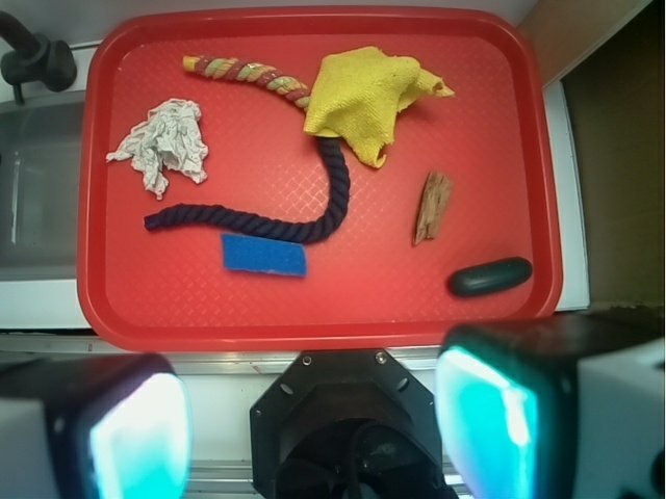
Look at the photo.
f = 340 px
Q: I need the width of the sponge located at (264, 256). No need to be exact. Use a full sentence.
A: To fit around the sponge located at (264, 256), the fingers should spread 0.03 meters.
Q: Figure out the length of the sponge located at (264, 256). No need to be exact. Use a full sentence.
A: The true length of the sponge located at (264, 256), not its pixel size, is 0.07 meters.
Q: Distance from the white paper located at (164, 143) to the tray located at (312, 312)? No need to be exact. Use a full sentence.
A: The segment joining the tray located at (312, 312) and the white paper located at (164, 143) has a length of 0.19 meters.
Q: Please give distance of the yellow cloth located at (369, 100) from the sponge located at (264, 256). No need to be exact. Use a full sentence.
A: The Euclidean distance from the yellow cloth located at (369, 100) to the sponge located at (264, 256) measures 0.15 meters.
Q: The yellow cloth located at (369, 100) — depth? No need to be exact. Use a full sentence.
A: The yellow cloth located at (369, 100) lies at roughly 0.26 meters from the camera.
